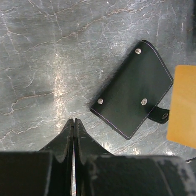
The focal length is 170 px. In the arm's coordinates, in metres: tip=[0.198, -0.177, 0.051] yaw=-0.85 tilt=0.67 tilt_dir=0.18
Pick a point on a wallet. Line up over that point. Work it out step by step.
Wallet: pixel (131, 99)
Spot straight below the gripper: (59, 108)
Offset right in the image ≈ 0.086 m
Offset up in the image ≈ 0.004 m
Image right, in the arm's axes = (cos(yaw), sin(yaw)) = (cos(-0.85), sin(-0.85)) = (0.660, -0.751)
Image up, in the arm's axes = (-sin(yaw), cos(yaw)) = (0.751, 0.660)
Move = offset right * image right + offset up * image up = 0.086 * (0.660, -0.751) + 0.004 * (0.751, 0.660) = (0.060, -0.062) m
New position = tip + move = (0.198, -0.177) + (0.060, -0.062) = (0.258, -0.239) m
Distance to move = sqrt(0.060^2 + (-0.062)^2) = 0.086 m
Lined up before the move (within 0.02 m)? 0.086 >= 0.02, so no
